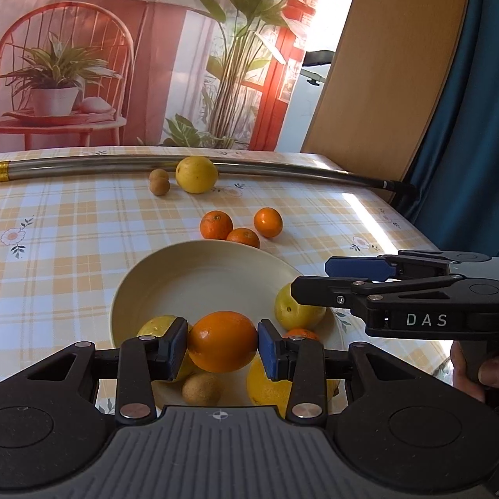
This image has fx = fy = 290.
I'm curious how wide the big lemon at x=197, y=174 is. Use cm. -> 6.0 cm, roughly.
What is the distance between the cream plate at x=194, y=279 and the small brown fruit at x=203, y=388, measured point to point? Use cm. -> Somewhere around 12.3 cm.
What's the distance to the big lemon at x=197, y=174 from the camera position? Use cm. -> 38.8 cm, roughly.
